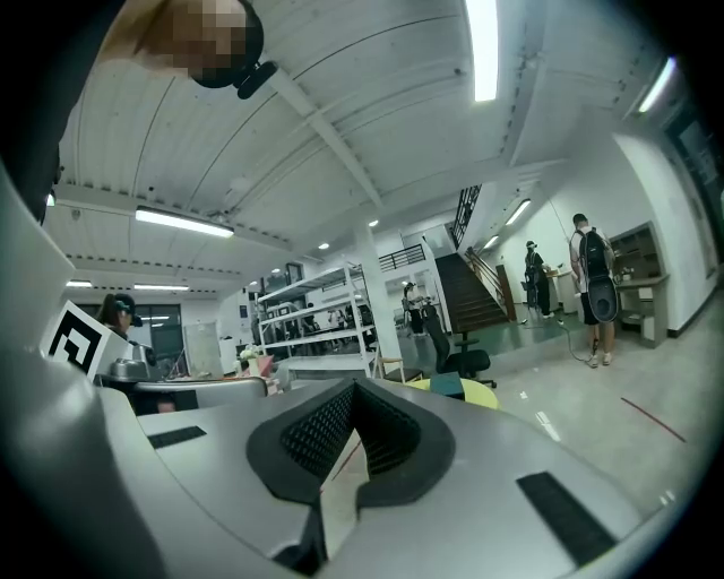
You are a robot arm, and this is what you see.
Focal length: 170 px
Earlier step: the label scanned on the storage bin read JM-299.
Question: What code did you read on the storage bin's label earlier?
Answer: The label on the storage bin read JM-299.

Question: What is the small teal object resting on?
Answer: A round yellow surface

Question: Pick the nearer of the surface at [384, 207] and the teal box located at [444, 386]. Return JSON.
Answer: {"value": "teal box located at [444, 386]"}

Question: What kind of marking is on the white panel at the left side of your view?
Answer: A black-and-white square marker

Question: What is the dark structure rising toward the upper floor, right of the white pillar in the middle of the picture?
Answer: Stairs

